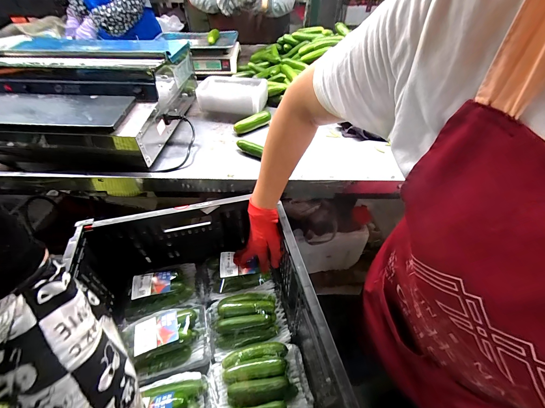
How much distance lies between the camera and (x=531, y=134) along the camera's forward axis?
157mm

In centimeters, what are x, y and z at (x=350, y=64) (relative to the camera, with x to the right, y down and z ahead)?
(8.1, -14.5, 26.5)

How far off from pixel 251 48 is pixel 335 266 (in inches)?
41.45

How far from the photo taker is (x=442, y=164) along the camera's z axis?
203 millimetres

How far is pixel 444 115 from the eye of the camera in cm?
20.1

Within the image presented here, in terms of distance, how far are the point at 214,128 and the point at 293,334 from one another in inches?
22.69

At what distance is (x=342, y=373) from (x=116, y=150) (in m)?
0.668

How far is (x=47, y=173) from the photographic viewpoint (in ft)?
1.859

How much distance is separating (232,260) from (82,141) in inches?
19.15

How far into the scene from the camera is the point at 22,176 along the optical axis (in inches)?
22.47

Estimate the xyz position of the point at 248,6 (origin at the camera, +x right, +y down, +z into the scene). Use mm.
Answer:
(-92, -746, 961)

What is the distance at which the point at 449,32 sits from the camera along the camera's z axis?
0.583 ft

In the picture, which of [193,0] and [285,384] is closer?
[285,384]

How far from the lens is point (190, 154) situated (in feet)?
2.158

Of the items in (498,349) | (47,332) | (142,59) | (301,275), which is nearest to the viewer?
(498,349)

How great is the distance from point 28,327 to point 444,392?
621 mm

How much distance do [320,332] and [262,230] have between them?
0.687 ft

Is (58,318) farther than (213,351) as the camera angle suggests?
No

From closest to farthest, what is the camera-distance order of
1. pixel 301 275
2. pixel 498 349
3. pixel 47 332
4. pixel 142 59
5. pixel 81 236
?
pixel 498 349, pixel 47 332, pixel 301 275, pixel 81 236, pixel 142 59

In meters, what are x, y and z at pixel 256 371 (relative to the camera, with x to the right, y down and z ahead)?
(-0.028, 0.295, 0.447)

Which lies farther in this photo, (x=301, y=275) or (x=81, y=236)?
(x=81, y=236)

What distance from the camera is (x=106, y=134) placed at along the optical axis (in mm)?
544

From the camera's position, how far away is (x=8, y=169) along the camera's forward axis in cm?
60.7
